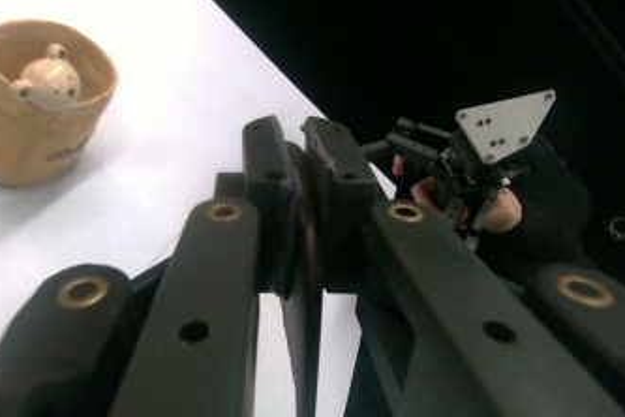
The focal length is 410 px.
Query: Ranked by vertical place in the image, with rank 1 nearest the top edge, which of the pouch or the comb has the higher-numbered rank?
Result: the comb
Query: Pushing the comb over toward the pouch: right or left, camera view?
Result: left
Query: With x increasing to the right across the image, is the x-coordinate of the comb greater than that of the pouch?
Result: yes
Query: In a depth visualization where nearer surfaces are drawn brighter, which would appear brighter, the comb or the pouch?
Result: the comb
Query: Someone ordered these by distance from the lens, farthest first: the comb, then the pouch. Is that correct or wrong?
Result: wrong
